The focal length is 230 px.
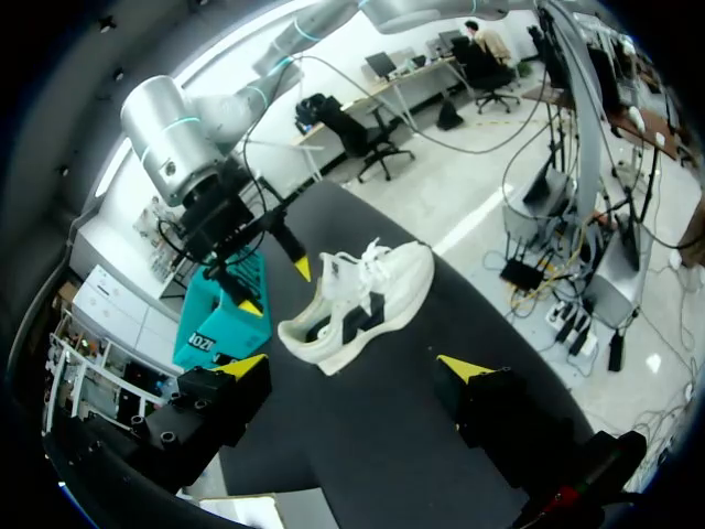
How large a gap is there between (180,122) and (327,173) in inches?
130.33

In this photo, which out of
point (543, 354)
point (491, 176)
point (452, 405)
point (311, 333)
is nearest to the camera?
point (452, 405)

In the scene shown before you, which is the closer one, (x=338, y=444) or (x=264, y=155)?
(x=338, y=444)

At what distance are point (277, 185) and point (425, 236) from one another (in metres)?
2.36

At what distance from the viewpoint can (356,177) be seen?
261.7cm

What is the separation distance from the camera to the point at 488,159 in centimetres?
160.9

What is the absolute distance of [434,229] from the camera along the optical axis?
58.89 inches

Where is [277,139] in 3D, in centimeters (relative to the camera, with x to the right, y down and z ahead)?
(-102.4, -175.5, 264.4)

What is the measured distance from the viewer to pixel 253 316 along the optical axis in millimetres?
528

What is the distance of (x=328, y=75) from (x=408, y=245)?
10.816ft

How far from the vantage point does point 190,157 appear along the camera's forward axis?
7.48 inches

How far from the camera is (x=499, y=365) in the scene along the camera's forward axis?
250 millimetres

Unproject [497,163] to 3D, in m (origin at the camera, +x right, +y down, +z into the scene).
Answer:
(1.200, -0.892, 1.525)

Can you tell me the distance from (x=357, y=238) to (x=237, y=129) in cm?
38.5

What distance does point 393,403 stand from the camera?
0.986 feet

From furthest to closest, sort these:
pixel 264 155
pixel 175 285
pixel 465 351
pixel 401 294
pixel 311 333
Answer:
1. pixel 175 285
2. pixel 264 155
3. pixel 311 333
4. pixel 401 294
5. pixel 465 351

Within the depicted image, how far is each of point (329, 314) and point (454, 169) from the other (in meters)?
1.92

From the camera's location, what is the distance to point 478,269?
3.446 feet

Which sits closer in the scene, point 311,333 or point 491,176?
point 311,333

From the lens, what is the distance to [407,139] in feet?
8.49

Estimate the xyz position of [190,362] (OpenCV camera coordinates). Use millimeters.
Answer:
(-437, 244, 475)

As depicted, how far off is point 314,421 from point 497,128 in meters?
2.79

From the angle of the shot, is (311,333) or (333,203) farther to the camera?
(333,203)
